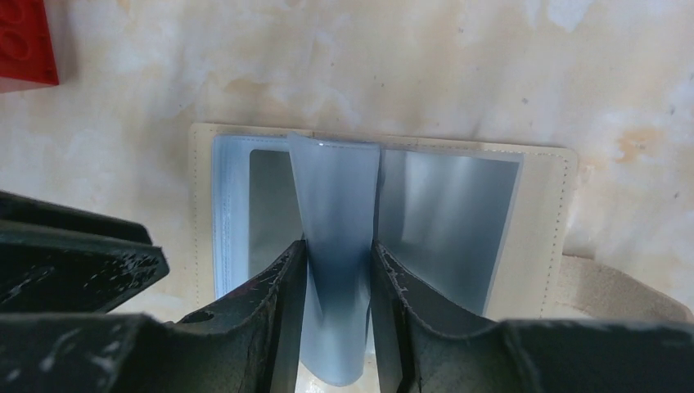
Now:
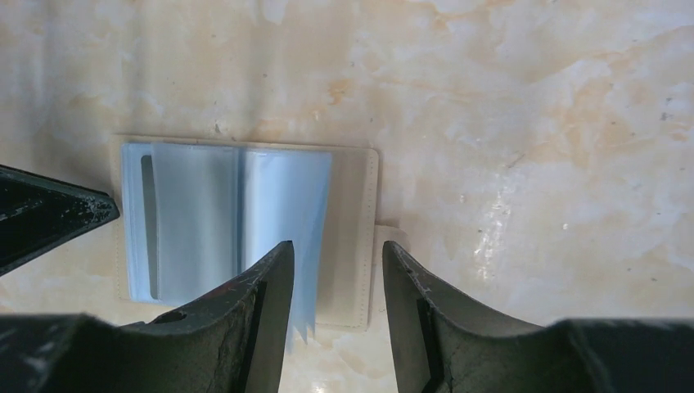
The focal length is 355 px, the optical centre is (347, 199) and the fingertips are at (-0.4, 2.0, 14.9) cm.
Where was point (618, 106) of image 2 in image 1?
out of view
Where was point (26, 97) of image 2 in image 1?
[173, 71]
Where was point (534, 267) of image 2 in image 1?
out of view
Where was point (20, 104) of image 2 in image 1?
[162, 77]
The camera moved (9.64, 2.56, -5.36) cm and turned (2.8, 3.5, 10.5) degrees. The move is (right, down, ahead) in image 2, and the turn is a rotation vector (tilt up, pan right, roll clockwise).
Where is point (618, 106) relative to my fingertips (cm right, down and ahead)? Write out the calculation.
Match in image 1: out of view, so can't triangulate
Estimated depth ≈ 16.9 cm
Right of the camera ≈ 13.1 cm
Down from the camera ≈ -4.5 cm
From the fingertips = (right, down, depth) − fingertips = (13.1, -4.5, 16.9) − (-0.4, 2.0, 14.9) = (13.5, -6.5, 2.0) cm
Is that point where the fingertips would close? no
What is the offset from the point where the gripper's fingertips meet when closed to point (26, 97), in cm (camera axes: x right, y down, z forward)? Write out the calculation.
Match in image 1: (173, 71)
Lens distortion: small
Without the rotation = (173, 71) rotated by (-2.8, -3.5, -10.5) degrees = (129, 122)
Parallax in x = 129 − 26 = 103 px
Pixels from centre = 129 − 347 = -218 px
Depth = (focal length × move right − pixels from centre × move ahead) ÷ parallax = (355 × 9.64 − (-218) × (-5.36)) ÷ 103 = (3422.2 − 1168.48) ÷ 103 = 2253.72 ÷ 103 = 21.9 cm
Right of the camera ≈ -20.1 cm
Down from the camera ≈ -6.3 cm
From the fingertips = (right, down, depth) − fingertips = (-20.1, -6.3, 21.9) − (-0.4, 2.0, 14.9) = (-19.7, -8.3, 7.0) cm
Is that point where the fingertips would close? no
